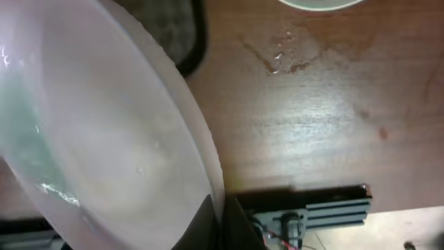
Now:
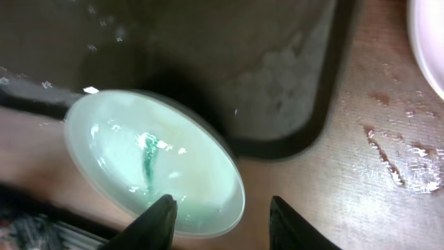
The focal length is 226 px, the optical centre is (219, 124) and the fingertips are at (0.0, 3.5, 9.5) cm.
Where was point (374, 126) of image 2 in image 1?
[243, 32]
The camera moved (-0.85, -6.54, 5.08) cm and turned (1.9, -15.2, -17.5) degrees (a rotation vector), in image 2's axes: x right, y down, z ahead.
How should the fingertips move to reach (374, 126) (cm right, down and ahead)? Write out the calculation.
In image 1: (243, 32)
Lens distortion: small
Corrected for the turn = (243, 32) rotated by (-1.9, 15.2, 17.5) degrees = (334, 55)
Parallax in y = 55 - 126 = -71 px
Pixels from centre = 55 - 124 = -69 px
Depth = (focal length * move down - pixels from centre * move ahead) / parallax = (226 * (-6.54) - (-69) * 5.08) / (-71) = (-1478.04 - (-350.52)) / (-71) = -1127.52 / (-71) = 15.9 cm
Right of the camera = (x - centre x) * depth / focal length = (374 - 219) * 15.9 / 226 = 10.9 cm
Down from the camera = (y - centre y) * depth / focal length = (126 - 124) * 15.9 / 226 = 0.1 cm
From the fingertips = (right, down, depth) - fingertips = (10.9, 0.1, 15.9) - (0.0, 3.5, 9.5) = (10.9, -3.4, 6.4) cm
Between the fingers? no
